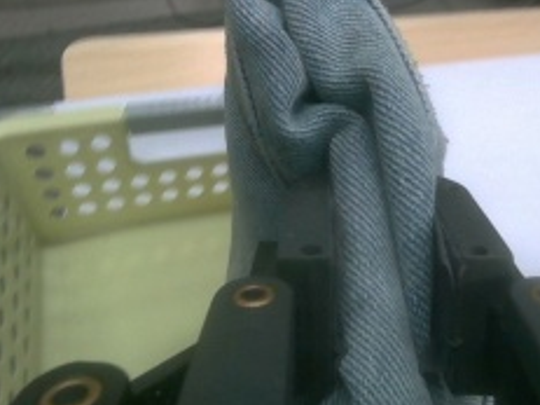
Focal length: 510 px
When you look at this picture and think about how far things are from the camera, which would you say is nearer, the point at [174, 228] or the point at [113, 8]? Use a full sentence.

Out of the point at [174, 228] and the point at [113, 8], closest to the camera is the point at [174, 228].

Along the viewing direction, how far away is the denim near [333, 139]? Use a full sentence.

The z-distance from the camera to the denim near [333, 139] is 8.8 centimeters.

How far off is the point at [510, 66] from whoever took this picture? Use a full sentence.

The point at [510, 66] sits 44.5 centimeters from the camera.

